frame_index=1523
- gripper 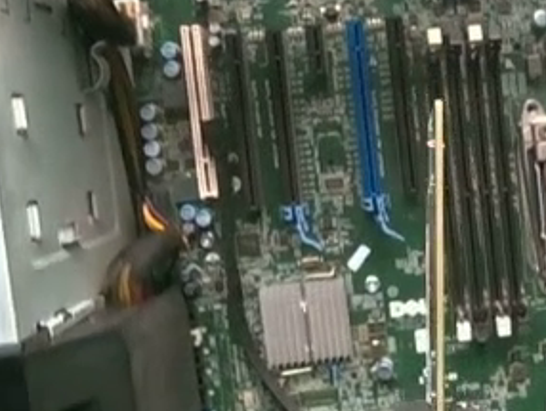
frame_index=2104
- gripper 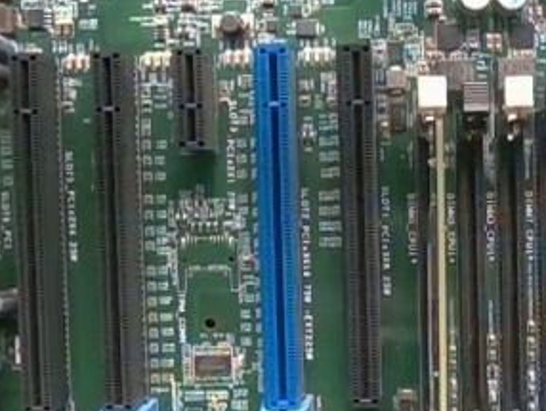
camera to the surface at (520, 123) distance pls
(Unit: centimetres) 17.5 centimetres
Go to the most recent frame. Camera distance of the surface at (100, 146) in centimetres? 19.7 centimetres
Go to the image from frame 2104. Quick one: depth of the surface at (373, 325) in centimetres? 18.9 centimetres
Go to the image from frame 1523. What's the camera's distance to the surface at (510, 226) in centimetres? 37.6 centimetres
